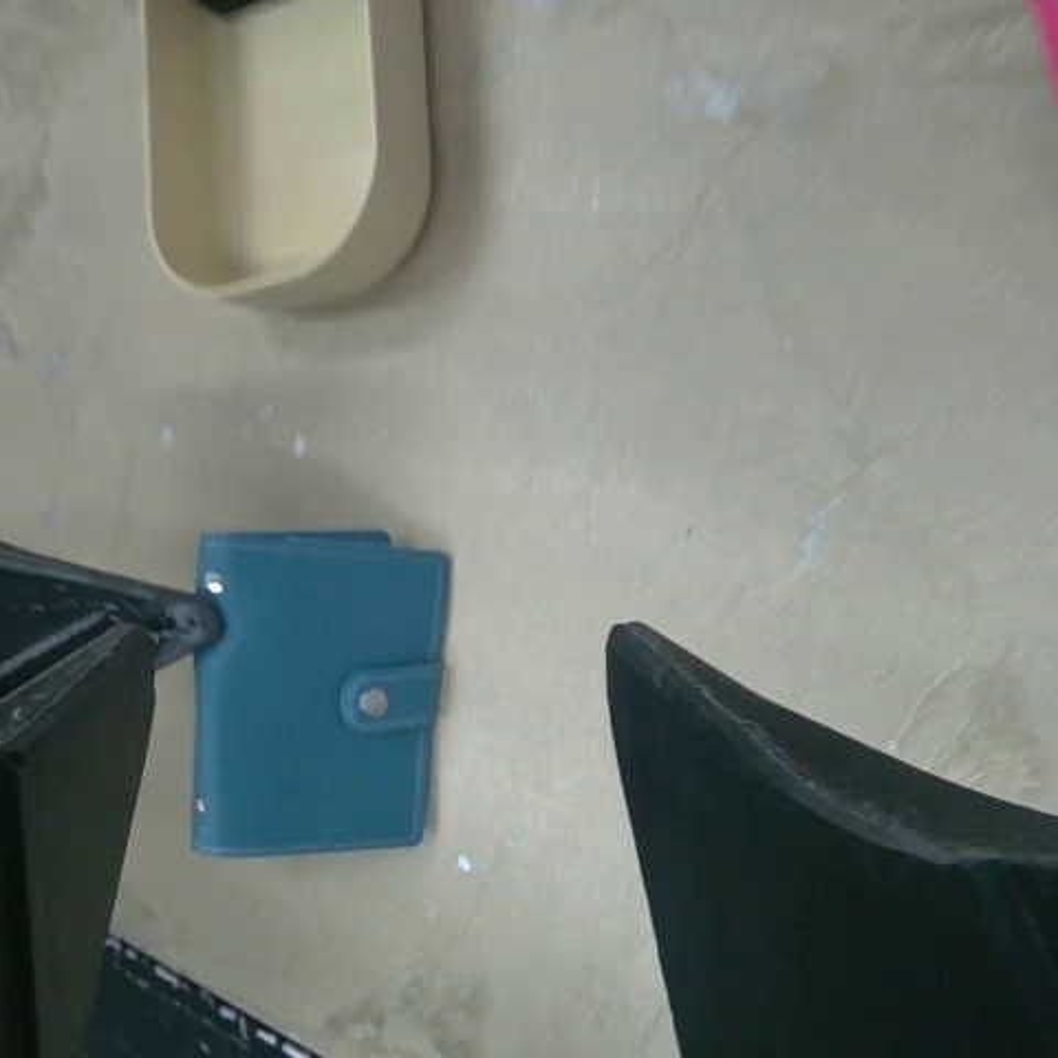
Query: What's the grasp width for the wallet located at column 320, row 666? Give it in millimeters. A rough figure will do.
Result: 83 millimeters
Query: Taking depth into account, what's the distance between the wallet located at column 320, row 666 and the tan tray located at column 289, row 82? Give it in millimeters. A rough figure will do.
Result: 225 millimeters
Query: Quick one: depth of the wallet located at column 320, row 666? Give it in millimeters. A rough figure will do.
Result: 320 millimeters
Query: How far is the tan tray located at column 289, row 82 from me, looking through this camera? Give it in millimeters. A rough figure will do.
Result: 368 millimeters
